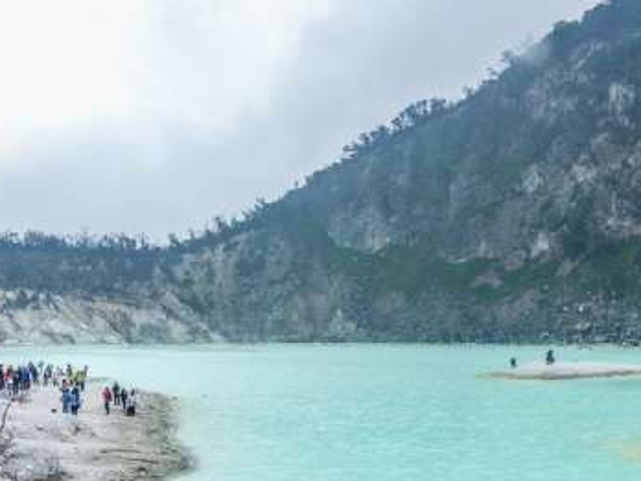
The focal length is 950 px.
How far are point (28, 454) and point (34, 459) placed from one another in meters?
0.59

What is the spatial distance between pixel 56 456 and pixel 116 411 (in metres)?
23.0

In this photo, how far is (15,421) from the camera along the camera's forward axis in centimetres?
4506

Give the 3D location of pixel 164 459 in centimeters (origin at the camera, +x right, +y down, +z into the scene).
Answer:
(-681, 968, 4279)

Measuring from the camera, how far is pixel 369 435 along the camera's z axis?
5216 cm

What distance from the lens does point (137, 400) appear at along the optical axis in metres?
68.8

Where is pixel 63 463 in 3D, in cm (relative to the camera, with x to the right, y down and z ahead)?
(-997, 872, 3826)

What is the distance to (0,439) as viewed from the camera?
123ft

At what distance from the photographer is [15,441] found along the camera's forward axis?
3840cm

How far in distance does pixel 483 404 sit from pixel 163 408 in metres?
22.4

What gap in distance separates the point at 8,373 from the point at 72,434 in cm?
2584

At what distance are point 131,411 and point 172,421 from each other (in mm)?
2550

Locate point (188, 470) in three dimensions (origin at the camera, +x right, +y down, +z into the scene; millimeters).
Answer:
(-5562, 9822, 41232)

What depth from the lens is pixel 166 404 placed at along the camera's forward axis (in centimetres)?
6935

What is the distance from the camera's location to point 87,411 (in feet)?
194

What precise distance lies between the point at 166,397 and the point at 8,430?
115ft

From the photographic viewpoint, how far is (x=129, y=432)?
51.2m

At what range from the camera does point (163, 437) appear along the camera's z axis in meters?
50.7
